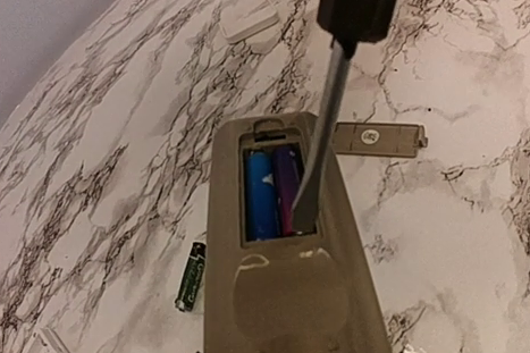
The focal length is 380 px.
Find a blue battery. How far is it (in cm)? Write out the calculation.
Pixel: (260, 191)
Edge pixels: (245, 196), (276, 195)
Apparent size = √((276 - 245)² + (196 - 195)²) = 31 px
Real size ≈ 1.0 cm
Depth = focal length · real size / apparent size = 380 · 1.0 / 31 = 12.3 cm
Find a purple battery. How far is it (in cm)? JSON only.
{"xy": [285, 157], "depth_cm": 13.5}
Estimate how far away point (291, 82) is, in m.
0.289
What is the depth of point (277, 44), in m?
0.321
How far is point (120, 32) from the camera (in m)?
0.455
